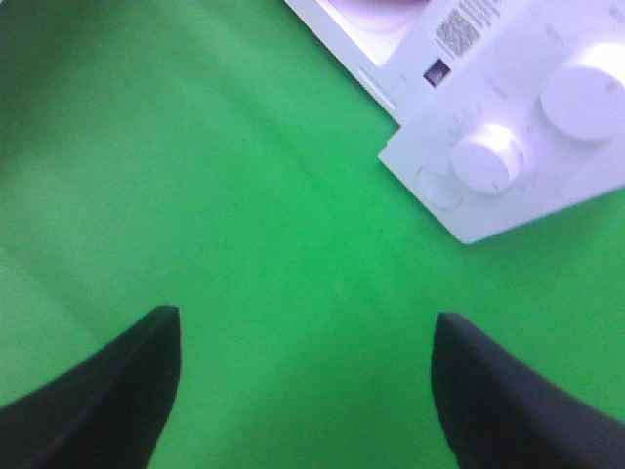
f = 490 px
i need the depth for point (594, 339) Point (594, 339) sits about 37.1 cm away.
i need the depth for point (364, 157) Point (364, 157) sits about 36.8 cm away.
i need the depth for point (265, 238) Point (265, 238) sits about 33.6 cm away.
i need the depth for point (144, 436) Point (144, 436) sits about 9.2 cm away.
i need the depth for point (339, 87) Point (339, 87) sits about 37.9 cm away.
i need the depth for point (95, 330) Point (95, 330) sits about 30.2 cm away.
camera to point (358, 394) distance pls Somewhere near 32.4 cm.
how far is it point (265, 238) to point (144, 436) Somewhere around 24.5 cm.
